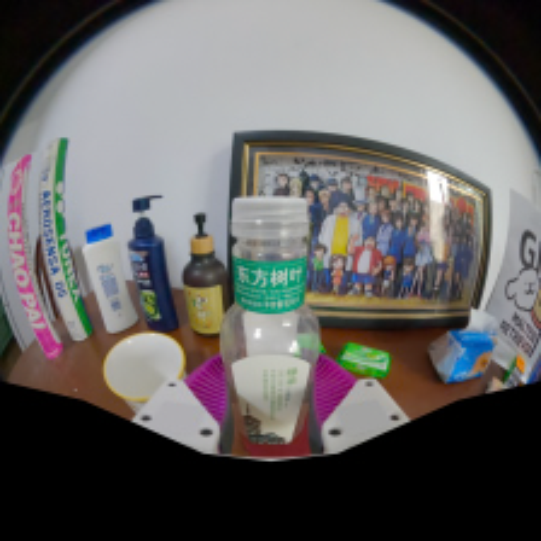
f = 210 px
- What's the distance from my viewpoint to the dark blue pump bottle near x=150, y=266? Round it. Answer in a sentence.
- In camera coordinates, the dark blue pump bottle near x=150, y=266 has a depth of 29cm.
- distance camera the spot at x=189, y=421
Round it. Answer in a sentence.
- Looking through the camera, the spot at x=189, y=421 is about 6cm away.
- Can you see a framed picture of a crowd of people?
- Yes, there is a framed picture of a crowd of people.
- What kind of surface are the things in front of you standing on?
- A brown tabletop
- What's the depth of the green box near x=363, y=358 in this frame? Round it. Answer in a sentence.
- From the lens, the green box near x=363, y=358 is about 27cm away.
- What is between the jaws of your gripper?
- A clear plastic bottle
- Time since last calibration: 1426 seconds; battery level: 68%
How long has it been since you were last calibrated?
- 1426 seconds
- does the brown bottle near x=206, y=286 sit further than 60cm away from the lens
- no
